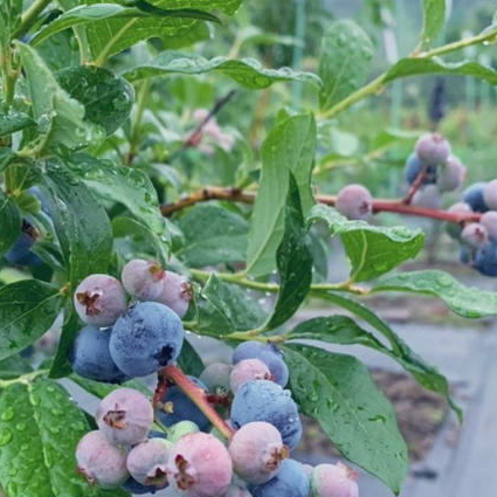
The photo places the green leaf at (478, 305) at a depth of 305 millimetres.
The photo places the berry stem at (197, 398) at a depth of 256 millimetres.
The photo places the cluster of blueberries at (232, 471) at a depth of 241 millimetres.
